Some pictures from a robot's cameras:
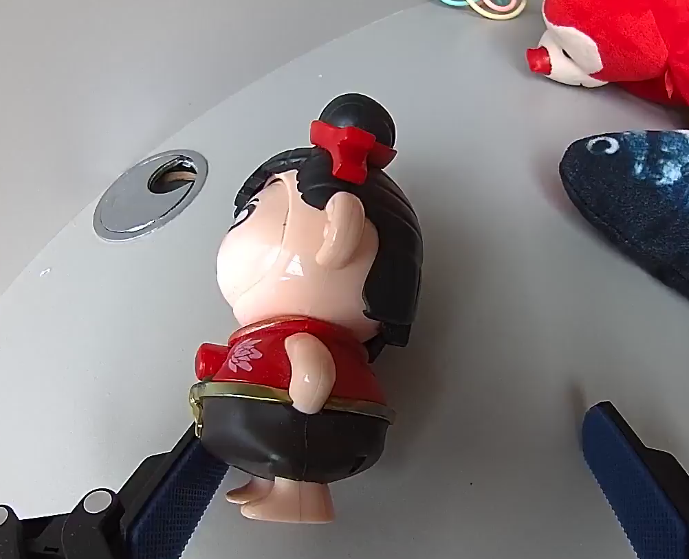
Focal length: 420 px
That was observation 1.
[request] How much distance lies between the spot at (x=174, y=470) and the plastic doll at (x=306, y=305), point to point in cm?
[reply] approx. 4.8 cm
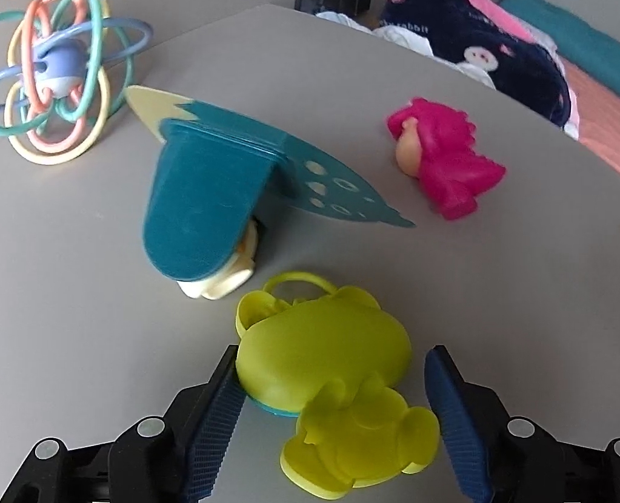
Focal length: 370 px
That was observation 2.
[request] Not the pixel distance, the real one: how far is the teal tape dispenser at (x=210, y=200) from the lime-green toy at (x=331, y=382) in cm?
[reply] approx. 6.4 cm
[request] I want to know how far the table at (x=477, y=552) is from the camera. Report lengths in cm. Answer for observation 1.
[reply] approx. 9.1 cm
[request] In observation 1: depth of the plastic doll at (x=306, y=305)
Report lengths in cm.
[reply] approx. 9.4 cm
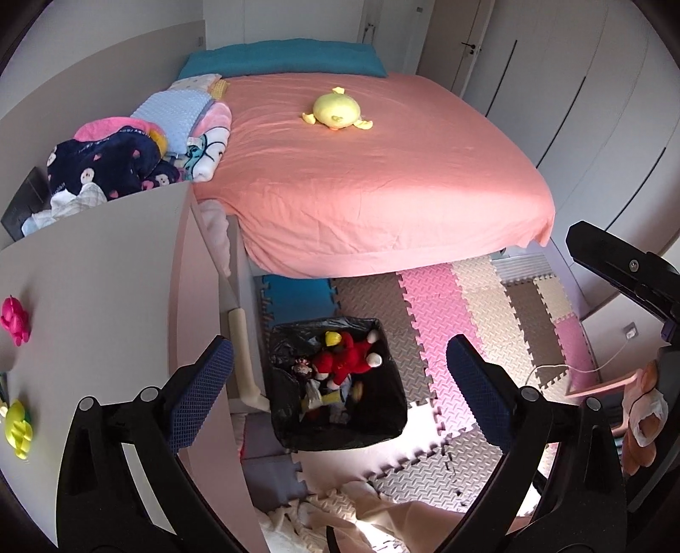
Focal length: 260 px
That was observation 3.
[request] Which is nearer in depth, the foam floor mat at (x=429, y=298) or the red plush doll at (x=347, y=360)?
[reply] the red plush doll
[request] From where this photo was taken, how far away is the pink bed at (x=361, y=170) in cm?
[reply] approx. 74.0 cm
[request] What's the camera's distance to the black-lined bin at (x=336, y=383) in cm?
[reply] approx. 76.0 cm
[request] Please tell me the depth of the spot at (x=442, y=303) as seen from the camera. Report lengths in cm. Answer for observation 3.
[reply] approx. 104.7 cm
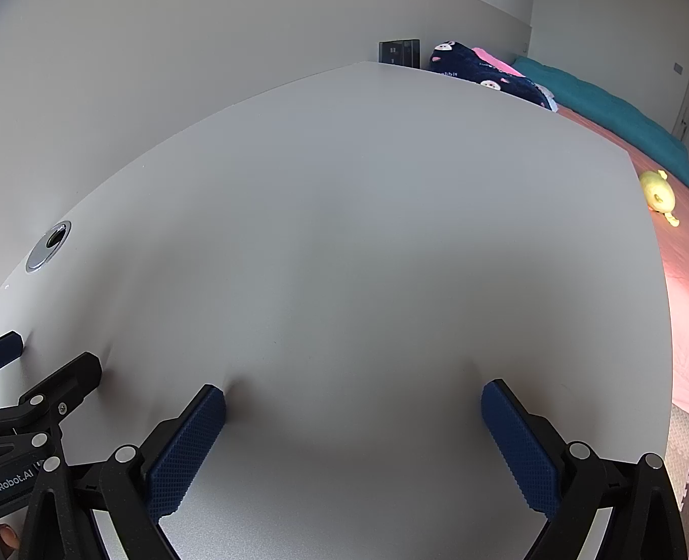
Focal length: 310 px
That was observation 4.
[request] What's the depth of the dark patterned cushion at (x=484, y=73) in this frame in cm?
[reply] approx. 51.5 cm
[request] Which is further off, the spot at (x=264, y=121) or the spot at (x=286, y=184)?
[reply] the spot at (x=264, y=121)
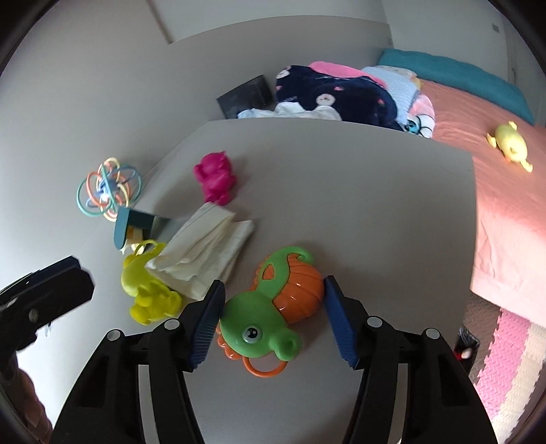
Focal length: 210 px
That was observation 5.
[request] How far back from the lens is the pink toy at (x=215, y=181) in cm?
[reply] approx. 18.8 cm
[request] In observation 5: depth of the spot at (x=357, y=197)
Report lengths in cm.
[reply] approx. 16.0 cm
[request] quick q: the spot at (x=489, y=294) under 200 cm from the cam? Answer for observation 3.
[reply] yes
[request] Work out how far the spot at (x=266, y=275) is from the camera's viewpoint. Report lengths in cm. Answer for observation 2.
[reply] approx. 14.3 cm
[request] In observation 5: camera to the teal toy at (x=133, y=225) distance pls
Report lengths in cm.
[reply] approx. 18.4 cm
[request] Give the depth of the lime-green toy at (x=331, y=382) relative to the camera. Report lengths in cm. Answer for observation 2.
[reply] approx. 9.9 cm
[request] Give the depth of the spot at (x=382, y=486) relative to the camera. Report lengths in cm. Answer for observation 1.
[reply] approx. 10.7 cm
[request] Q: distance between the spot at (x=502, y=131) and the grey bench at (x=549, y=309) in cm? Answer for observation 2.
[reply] approx. 13.9 cm
